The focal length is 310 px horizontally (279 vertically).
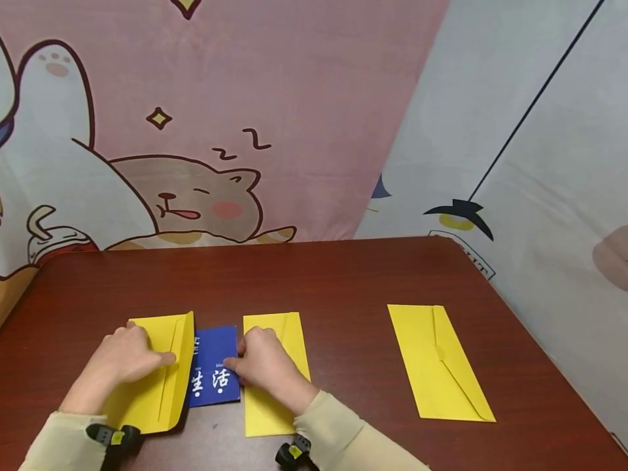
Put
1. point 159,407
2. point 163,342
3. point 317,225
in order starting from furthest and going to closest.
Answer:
point 317,225, point 163,342, point 159,407

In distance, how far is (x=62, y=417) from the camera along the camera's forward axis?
0.322 meters

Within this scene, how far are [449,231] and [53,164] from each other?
876mm

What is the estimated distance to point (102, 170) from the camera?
52.8cm

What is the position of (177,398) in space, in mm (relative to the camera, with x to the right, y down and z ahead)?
(-204, 272, 434)

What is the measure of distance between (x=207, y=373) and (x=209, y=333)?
0.257 ft

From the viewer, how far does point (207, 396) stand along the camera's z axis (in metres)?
0.465

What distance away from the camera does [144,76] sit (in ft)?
1.399

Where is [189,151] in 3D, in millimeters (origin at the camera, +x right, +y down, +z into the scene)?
(-226, -170, 534)

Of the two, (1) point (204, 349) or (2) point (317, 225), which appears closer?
(1) point (204, 349)

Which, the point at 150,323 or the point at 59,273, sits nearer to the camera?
the point at 150,323

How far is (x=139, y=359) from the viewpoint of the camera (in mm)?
413

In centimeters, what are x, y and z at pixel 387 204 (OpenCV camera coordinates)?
(16.2, -7.8, 73.6)

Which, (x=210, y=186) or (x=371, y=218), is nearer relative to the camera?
(x=210, y=186)

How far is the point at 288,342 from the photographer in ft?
1.812

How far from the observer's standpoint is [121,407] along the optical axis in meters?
0.423

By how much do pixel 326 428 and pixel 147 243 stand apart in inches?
22.31

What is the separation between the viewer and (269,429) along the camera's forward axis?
1.474 ft

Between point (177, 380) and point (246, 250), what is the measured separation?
36.1cm

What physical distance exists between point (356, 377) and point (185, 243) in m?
0.484

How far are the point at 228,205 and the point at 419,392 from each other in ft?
1.663

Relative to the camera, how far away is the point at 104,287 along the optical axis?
0.603 metres

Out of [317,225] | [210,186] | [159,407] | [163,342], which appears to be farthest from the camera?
[317,225]
